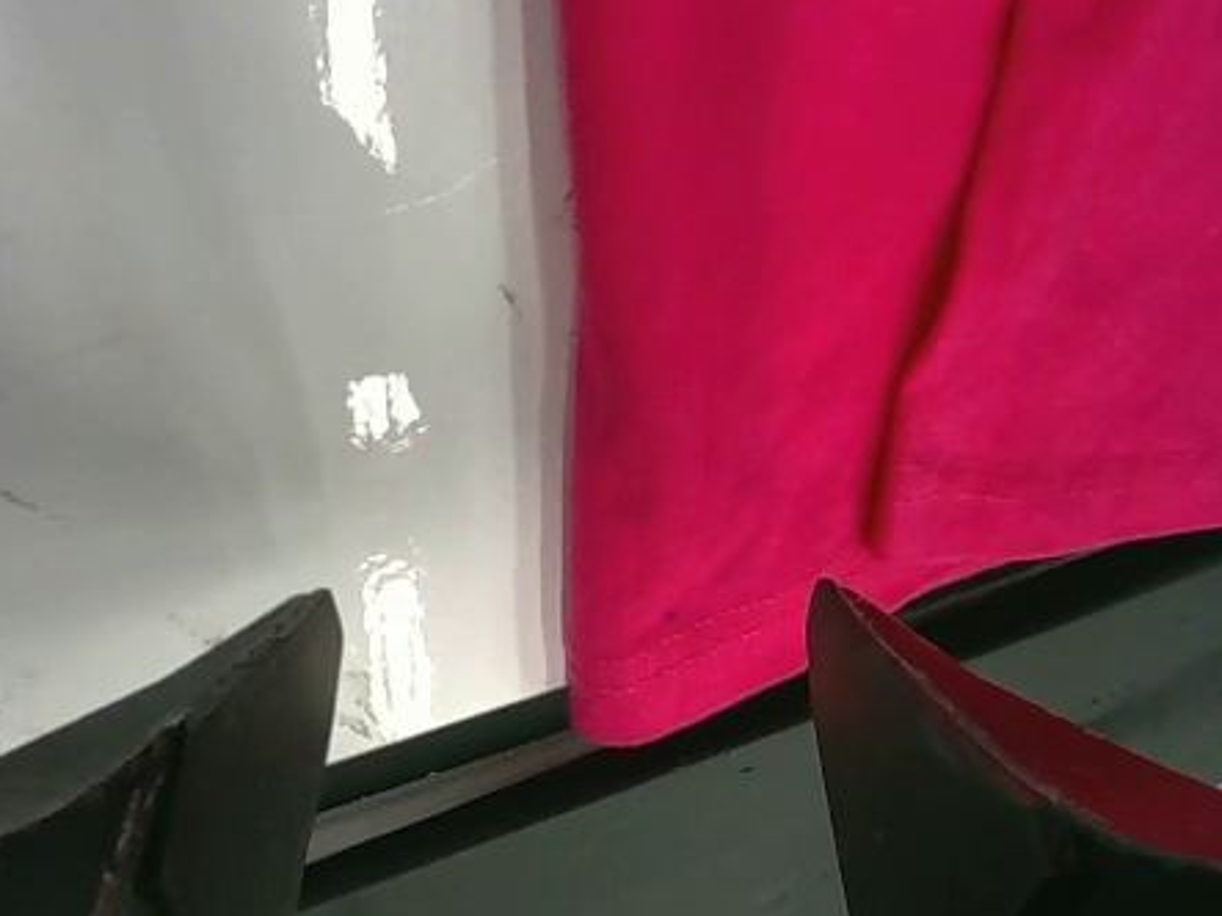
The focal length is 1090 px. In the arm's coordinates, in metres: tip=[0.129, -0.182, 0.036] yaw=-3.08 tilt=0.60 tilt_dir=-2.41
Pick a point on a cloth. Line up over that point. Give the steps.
Cloth: pixel (977, 133)
Spot straight below the gripper: (474, 513)
Gap right in the picture ~ 0.089 m
Gap up in the picture ~ 0.052 m
Picture right, in the arm's axes = (cos(yaw), sin(yaw)) = (cos(-3.08), sin(-3.08)) = (-0.998, -0.062)
Picture up, in the arm's axes = (-sin(yaw), cos(yaw)) = (0.062, -0.998)
Move = gap right * picture right + gap up * picture up = 0.089 * (-0.998, -0.062) + 0.052 * (0.062, -0.998) = (-0.086, -0.057) m
Target = tip + move = (0.129, -0.182) + (-0.086, -0.057) = (0.043, -0.239) m
Distance to move = sqrt((-0.086)**2 + (-0.057)**2) = 0.103 m
Lined up already (within 0.02 m)? 0.103 >= 0.02, so no
